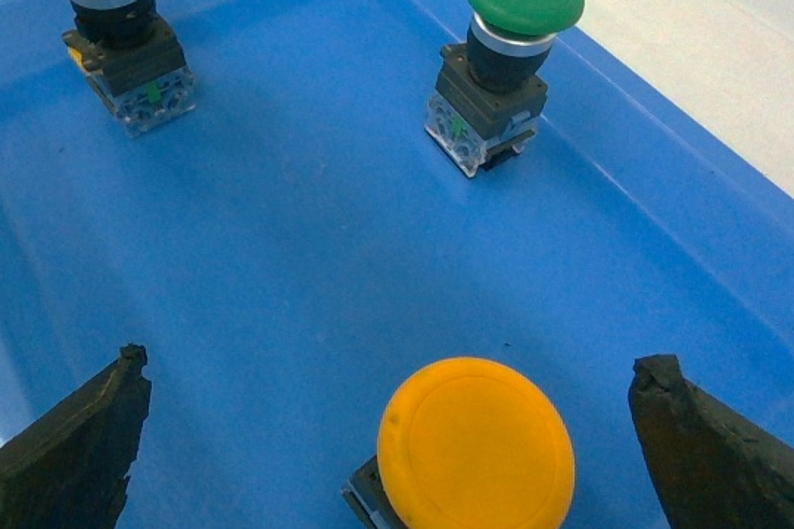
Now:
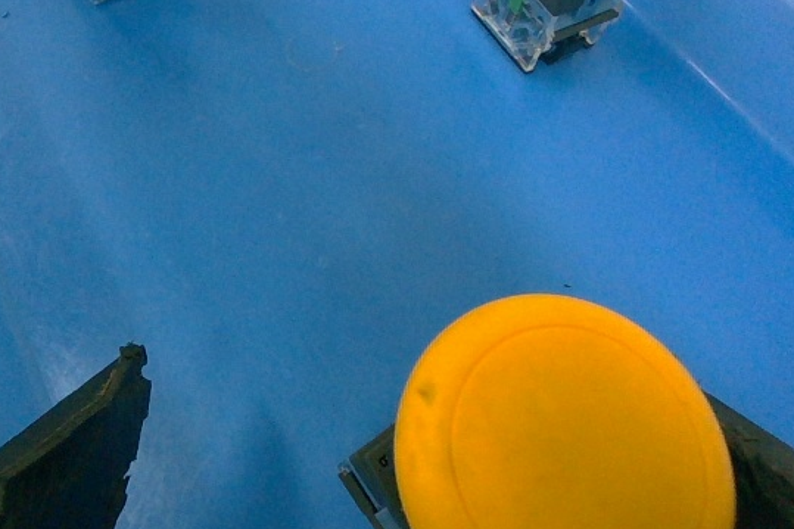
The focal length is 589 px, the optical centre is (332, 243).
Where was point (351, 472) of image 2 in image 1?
[351, 491]
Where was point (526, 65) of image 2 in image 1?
[469, 172]
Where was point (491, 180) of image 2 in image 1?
[446, 264]
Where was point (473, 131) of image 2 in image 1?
[431, 227]
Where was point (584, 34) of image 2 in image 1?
[511, 147]
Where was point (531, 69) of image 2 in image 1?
[473, 176]
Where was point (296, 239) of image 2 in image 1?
[299, 318]
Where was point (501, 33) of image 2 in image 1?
[449, 148]
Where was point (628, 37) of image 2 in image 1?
[548, 145]
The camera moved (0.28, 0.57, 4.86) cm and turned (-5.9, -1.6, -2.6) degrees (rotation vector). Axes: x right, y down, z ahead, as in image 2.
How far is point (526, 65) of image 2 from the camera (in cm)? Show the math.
Match in image 1: (469, 172)
Lens distortion: small
Corrected for the turn = (469, 172) rotated by (5.9, 1.6, 2.6) degrees = (494, 116)
Shift in y = 116 - 65 = 51 px
Pixels from centre = 116 - 243 = -127 px
Depth = (focal length * move down - pixels from centre * move ahead) / shift = (589 * 0.57 - (-127) * 4.86) / 51 = (335.73 - (-617.22)) / 51 = 952.95 / 51 = 18.7 cm
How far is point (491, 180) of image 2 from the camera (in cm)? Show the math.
Match in image 1: (446, 264)
Lens distortion: small
Corrected for the turn = (446, 264) rotated by (5.9, 1.6, 2.6) degrees = (464, 209)
Shift in y = 209 - 180 = 29 px
Pixels from centre = 209 - 243 = -34 px
Depth = (focal length * move down - pixels from centre * move ahead) / shift = (589 * 0.57 - (-34) * 4.86) / 29 = (335.73 - (-165.24)) / 29 = 500.97 / 29 = 17.3 cm
